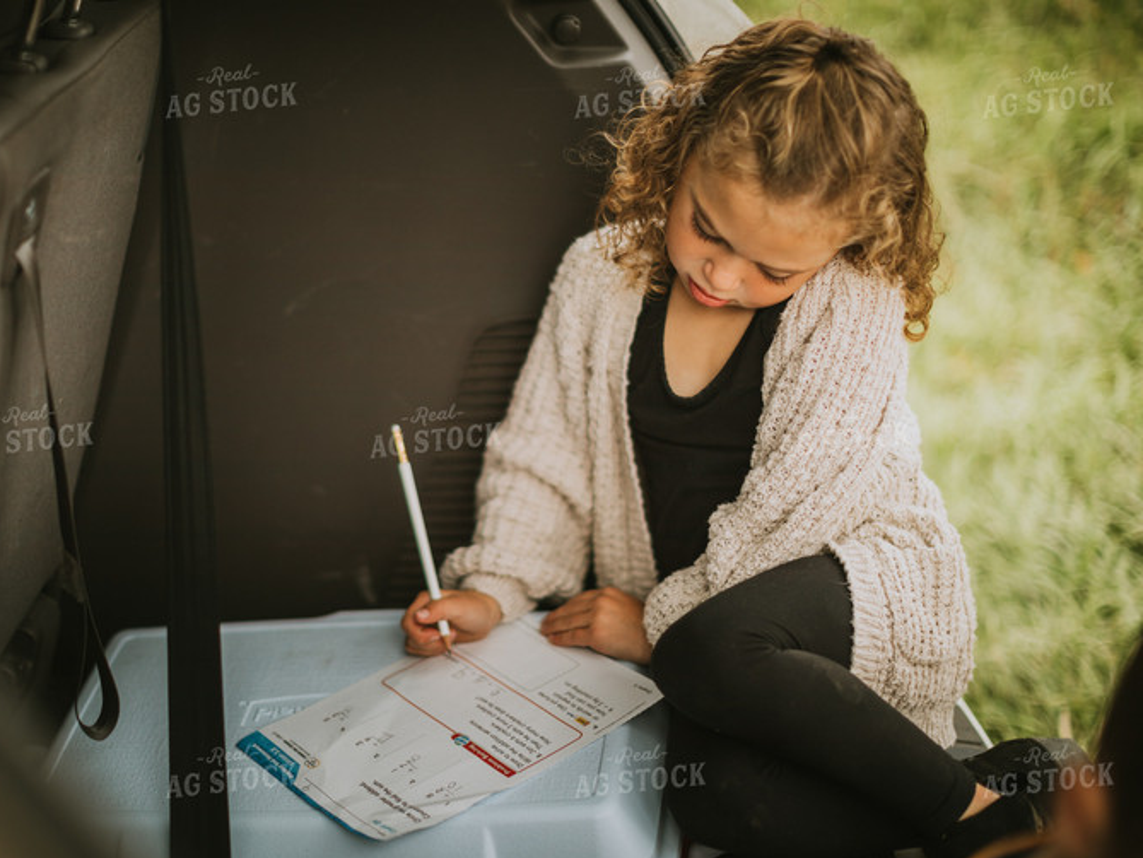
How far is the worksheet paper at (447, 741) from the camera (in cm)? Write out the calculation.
Endpoints: (238, 749), (659, 693)
Actual span ~ 39.4 cm
Apparent span = sqrt((659 - 238)**2 + (749 - 693)**2) = 425 px
Focal length ~ 1170 px
Depth = focal length * actual span / apparent span = 1170 * 39.4 / 425 = 108.5 cm
